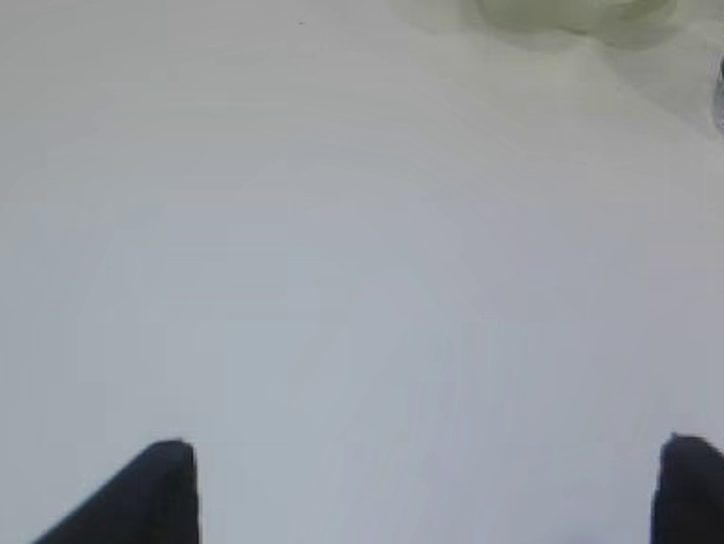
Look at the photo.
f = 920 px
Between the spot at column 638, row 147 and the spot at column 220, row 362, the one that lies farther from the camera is the spot at column 638, row 147.
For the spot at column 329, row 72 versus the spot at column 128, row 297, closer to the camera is the spot at column 128, row 297.
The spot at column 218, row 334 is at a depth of 39 cm.
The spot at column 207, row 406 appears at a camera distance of 37 cm.
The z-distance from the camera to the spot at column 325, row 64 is 49 cm.
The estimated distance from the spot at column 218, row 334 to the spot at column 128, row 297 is 4 cm.
